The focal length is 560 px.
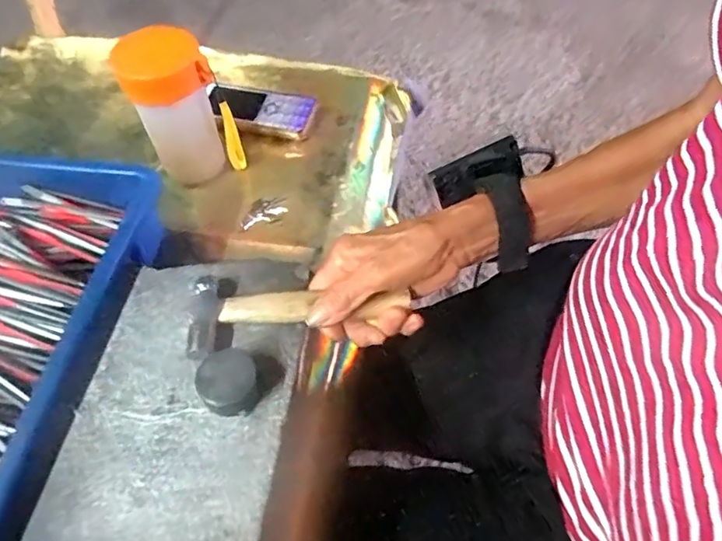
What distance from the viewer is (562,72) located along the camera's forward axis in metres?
1.477

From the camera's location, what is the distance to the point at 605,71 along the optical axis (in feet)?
4.734

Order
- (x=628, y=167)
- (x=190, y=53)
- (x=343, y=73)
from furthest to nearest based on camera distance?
(x=343, y=73) → (x=190, y=53) → (x=628, y=167)

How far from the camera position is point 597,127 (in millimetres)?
1363

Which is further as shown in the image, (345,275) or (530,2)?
(530,2)

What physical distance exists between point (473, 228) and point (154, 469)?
0.247 meters

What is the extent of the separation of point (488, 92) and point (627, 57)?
1.252ft

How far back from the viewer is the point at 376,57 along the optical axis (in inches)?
61.42

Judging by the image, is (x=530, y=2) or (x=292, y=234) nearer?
(x=292, y=234)

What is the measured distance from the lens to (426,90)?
1461 millimetres

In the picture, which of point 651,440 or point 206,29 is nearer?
point 651,440

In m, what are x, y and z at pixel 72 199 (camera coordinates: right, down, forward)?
(-0.246, -0.061, 0.479)

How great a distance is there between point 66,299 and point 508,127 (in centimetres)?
117.8

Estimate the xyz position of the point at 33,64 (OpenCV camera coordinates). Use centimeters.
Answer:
(-38.6, -24.3, 66.2)

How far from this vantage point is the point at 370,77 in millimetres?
647

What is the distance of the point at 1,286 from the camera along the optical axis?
0.413m

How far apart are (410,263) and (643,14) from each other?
1.660m

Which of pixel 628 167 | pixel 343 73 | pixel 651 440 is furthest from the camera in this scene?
pixel 343 73

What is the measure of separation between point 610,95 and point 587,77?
79 mm

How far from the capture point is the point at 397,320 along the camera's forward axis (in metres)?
0.376

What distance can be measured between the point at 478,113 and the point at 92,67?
978mm

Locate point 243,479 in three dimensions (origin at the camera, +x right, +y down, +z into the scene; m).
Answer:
(-0.069, 0.124, 0.332)

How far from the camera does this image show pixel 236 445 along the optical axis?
0.345 m
